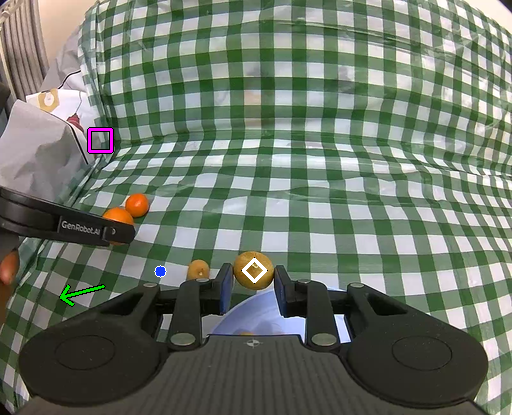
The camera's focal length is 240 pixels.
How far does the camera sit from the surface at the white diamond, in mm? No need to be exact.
137 mm
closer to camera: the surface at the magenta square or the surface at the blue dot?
the surface at the blue dot
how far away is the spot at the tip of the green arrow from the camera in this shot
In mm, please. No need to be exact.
239 mm
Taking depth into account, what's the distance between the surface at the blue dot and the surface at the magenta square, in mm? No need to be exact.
378 mm
